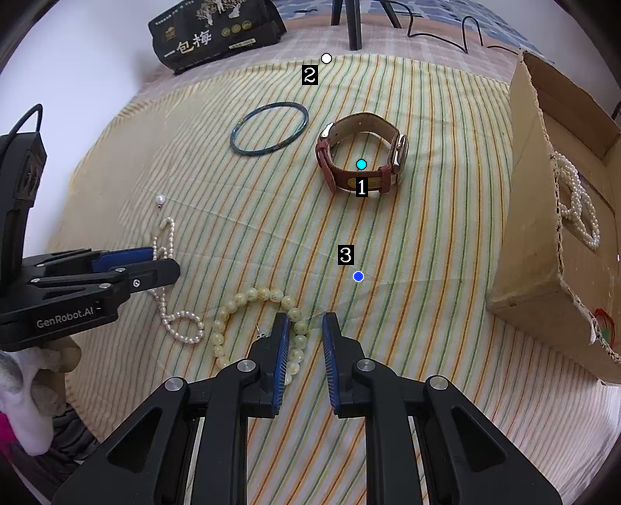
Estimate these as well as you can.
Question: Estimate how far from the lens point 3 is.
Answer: 12.2 centimetres

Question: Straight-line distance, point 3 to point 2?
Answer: 24.2 centimetres

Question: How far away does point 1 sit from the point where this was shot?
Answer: 14.3 centimetres

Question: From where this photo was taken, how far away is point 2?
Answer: 19.6 centimetres

